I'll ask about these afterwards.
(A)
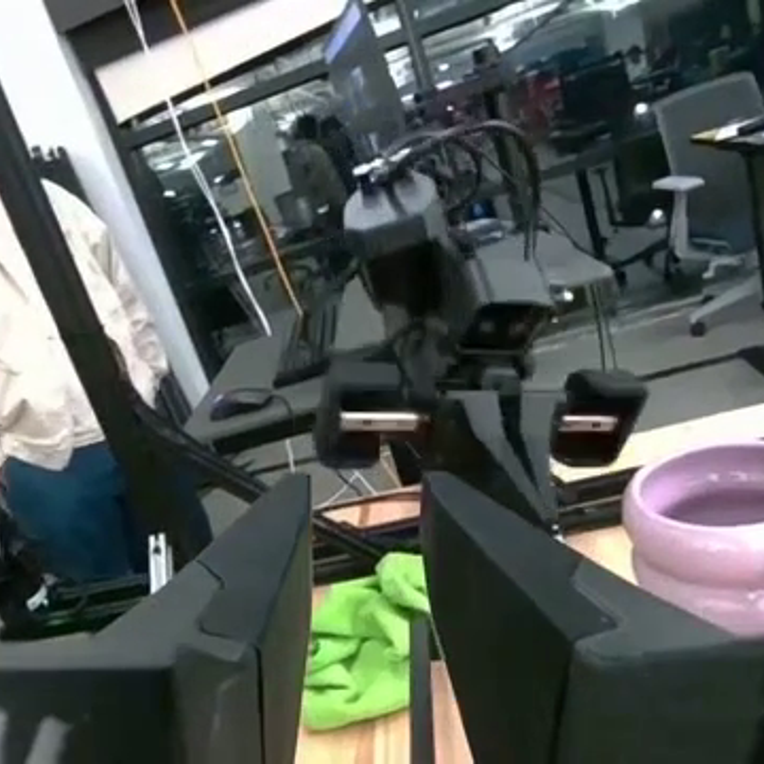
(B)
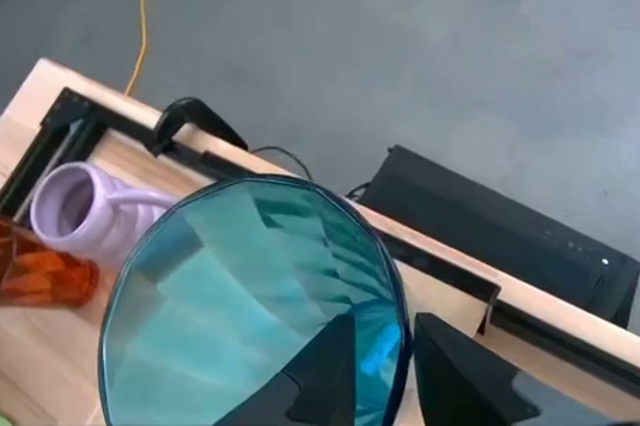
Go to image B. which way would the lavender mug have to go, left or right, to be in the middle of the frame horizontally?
Right.

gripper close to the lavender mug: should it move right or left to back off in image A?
Left.

